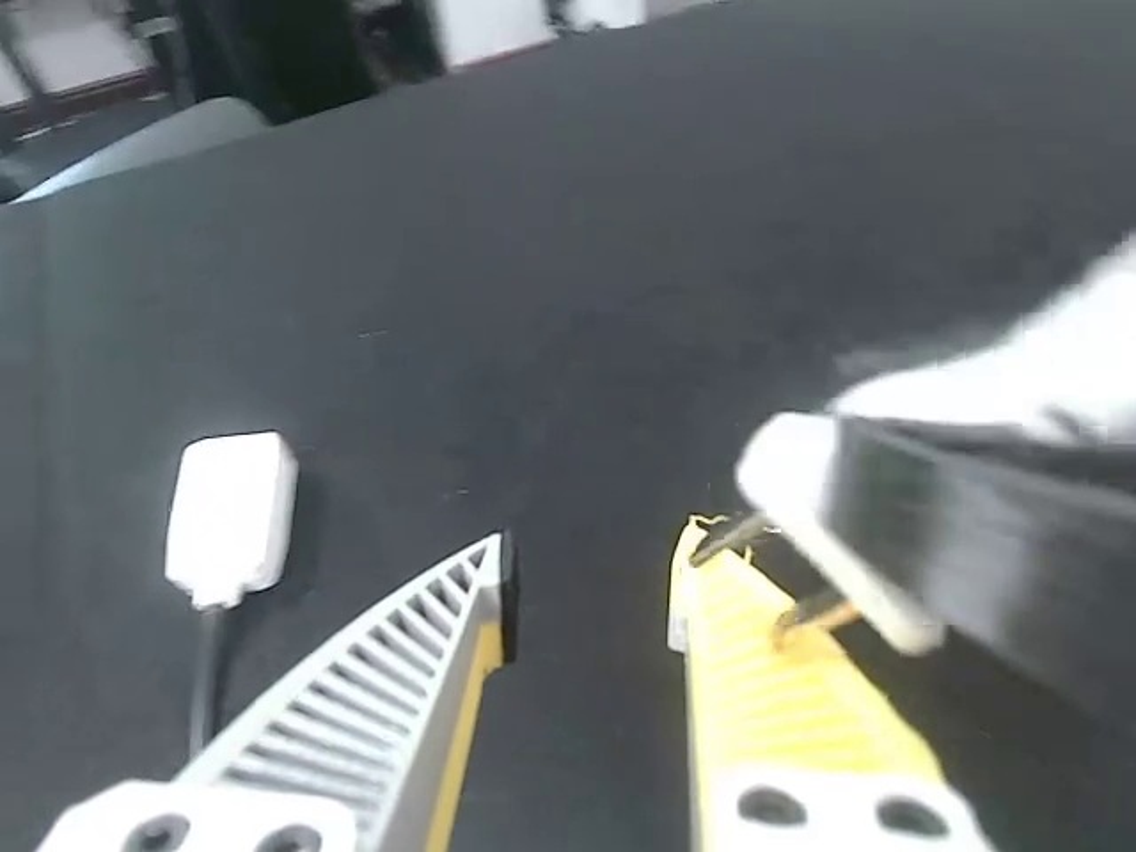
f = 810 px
Compute the position of the plug relative to the camera in inches. Axis convention: x forward, y left, z up.
(3.6, -1.2, -0.4)
Along the camera axes (x forward, y left, z up), how far is the socket from the camera in each direction? Give signed values in inches.
(10.1, 4.0, -1.2)
